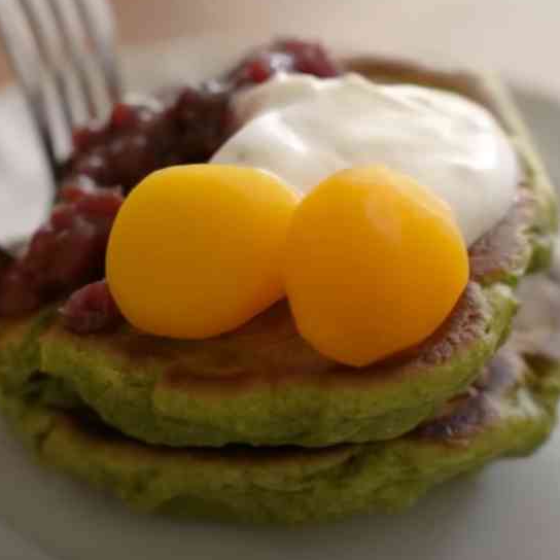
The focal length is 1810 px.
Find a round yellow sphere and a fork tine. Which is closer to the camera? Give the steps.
Round yellow sphere: at (372, 265), depth ≈ 26.9 cm
Fork tine: at (40, 86), depth ≈ 38.8 cm
Depths: 26.9 < 38.8
Answer: round yellow sphere
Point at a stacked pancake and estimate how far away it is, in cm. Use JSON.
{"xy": [294, 394], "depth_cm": 28.5}
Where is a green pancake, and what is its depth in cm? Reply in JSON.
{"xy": [337, 468], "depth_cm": 30.3}
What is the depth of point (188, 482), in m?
0.304
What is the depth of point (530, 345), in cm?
32.4
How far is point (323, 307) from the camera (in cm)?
27.6
